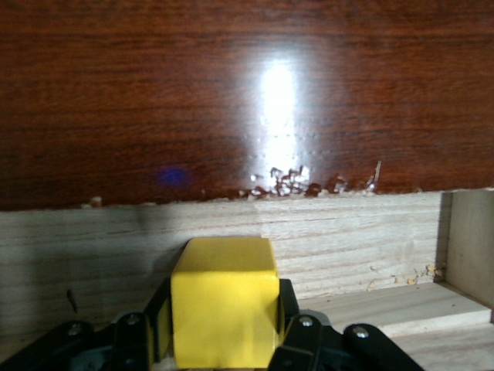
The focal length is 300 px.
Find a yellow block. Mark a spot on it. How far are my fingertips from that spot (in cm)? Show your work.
Where the fingertips would meet: pixel (229, 295), depth: about 16.4 cm
Yellow block: pixel (225, 281), depth: about 13.1 cm
Forward = object depth - fingertip depth = 13.1 - 16.4 = -3.3 cm
Right of the fingertips: about 0.1 cm
Down from the fingertips: about -1.8 cm
Distance = sqrt(forward^2 + right^2 + down^2) = sqrt((-3.3)^2 + 0.1^2 + (-1.8)^2) = 3.8 cm
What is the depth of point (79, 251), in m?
0.171
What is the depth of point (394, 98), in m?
0.102
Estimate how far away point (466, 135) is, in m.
0.109
